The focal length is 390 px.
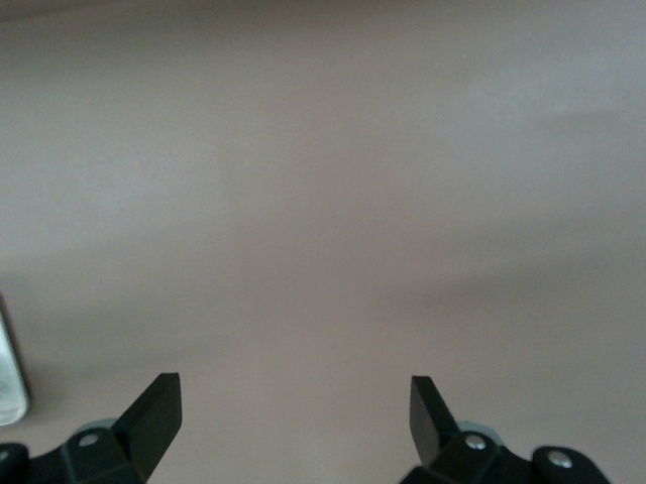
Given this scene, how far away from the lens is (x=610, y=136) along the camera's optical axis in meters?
0.541

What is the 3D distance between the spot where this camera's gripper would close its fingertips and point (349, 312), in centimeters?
41.4

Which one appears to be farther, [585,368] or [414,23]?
[585,368]

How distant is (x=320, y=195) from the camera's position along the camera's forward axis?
0.548 m

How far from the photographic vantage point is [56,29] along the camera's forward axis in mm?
512

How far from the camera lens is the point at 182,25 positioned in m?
0.513

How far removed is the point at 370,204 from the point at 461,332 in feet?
0.771

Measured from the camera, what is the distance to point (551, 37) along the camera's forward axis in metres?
0.521

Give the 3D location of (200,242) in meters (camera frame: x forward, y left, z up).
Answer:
(0.555, 0.178, 0.002)

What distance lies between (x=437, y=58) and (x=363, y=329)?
391 millimetres

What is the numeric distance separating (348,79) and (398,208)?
0.188m

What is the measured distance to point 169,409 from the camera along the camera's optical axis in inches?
5.48

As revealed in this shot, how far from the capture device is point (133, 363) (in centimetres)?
58.0

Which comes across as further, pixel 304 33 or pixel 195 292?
pixel 195 292

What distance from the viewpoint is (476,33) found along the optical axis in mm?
519

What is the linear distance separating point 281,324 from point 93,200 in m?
0.318

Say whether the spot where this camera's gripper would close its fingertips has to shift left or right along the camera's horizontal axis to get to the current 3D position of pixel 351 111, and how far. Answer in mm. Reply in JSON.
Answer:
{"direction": "right", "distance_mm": 46}

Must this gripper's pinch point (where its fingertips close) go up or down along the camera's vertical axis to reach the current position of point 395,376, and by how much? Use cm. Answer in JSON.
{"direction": "down", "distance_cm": 14.1}

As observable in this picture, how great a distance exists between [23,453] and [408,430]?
586 mm

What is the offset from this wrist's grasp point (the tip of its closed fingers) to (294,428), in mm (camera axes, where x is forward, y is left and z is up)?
(435, 37, -225)

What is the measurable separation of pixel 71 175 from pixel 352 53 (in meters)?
0.423

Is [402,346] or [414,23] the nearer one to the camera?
[414,23]

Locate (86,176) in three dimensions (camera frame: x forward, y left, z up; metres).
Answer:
(0.540, 0.333, 0.093)

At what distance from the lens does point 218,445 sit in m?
0.601

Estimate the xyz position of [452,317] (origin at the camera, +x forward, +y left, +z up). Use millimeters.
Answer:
(576, -188, -109)
